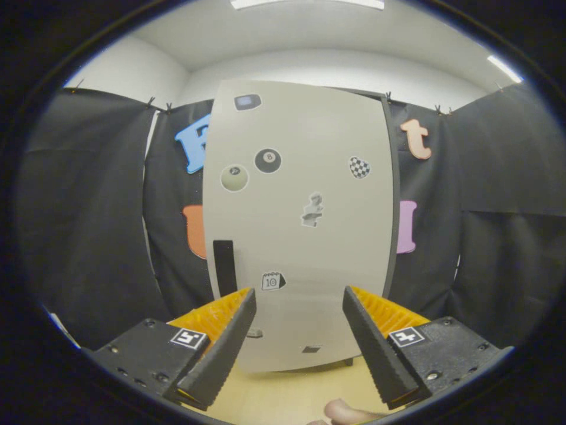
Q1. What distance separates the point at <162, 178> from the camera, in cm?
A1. 92.7cm, roughly.

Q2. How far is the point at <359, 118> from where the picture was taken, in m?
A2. Close to 0.331m.

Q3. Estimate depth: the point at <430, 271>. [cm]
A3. Looks like 83.8cm.

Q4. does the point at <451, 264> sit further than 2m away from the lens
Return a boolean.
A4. False

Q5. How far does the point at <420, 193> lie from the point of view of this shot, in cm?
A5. That's 83.0cm.

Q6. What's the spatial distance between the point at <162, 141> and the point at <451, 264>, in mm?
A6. About 1977mm apart.

